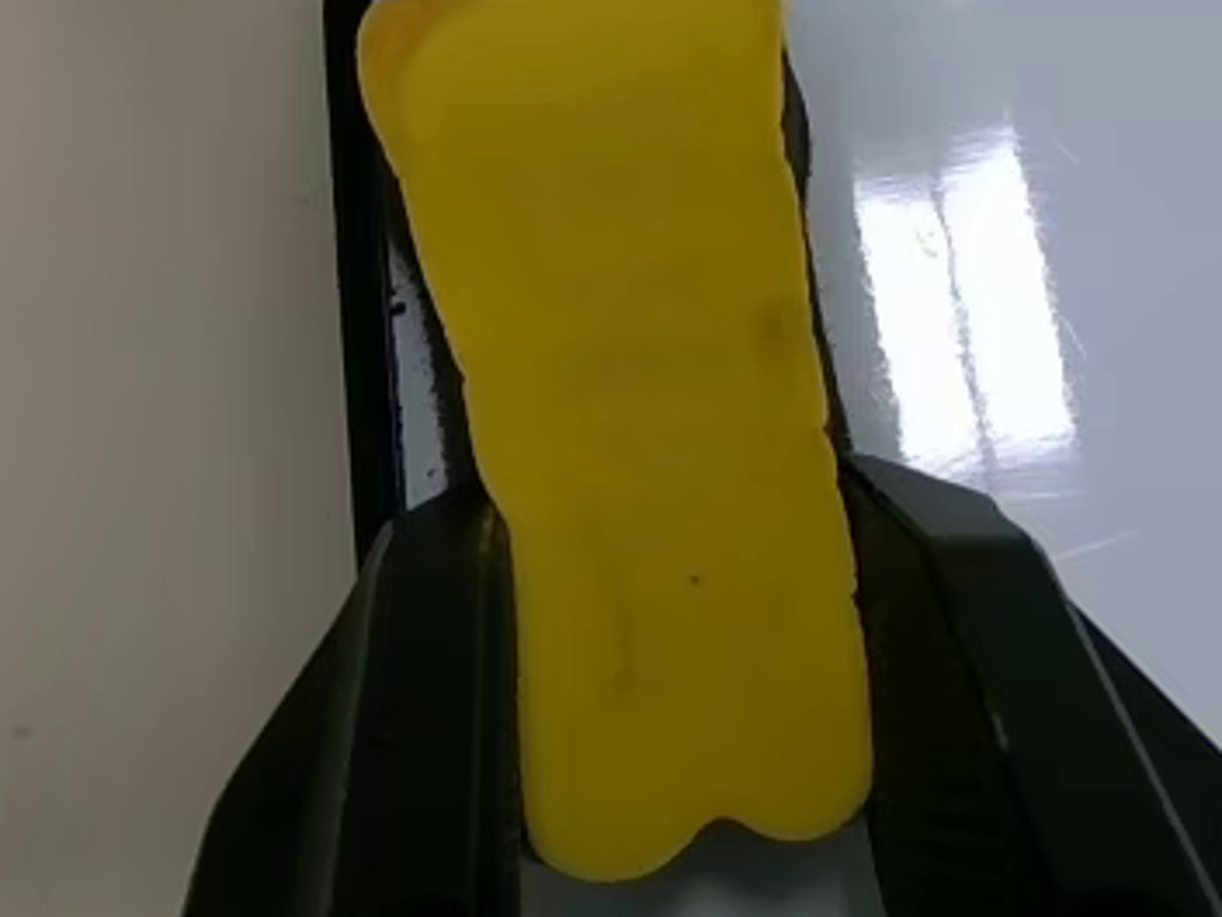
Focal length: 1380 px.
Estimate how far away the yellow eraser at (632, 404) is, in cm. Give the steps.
Real size ≈ 2.4 cm
Edges: (472, 440), (818, 364)
Size in the image = √((818 − 472)² + (440 − 364)²) = 354 px
Depth = focal length × real size ÷ size in the image = 1380 × 2.4 ÷ 354 = 9.4 cm
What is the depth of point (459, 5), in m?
0.098
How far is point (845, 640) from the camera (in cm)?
8.9
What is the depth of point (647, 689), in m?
0.090
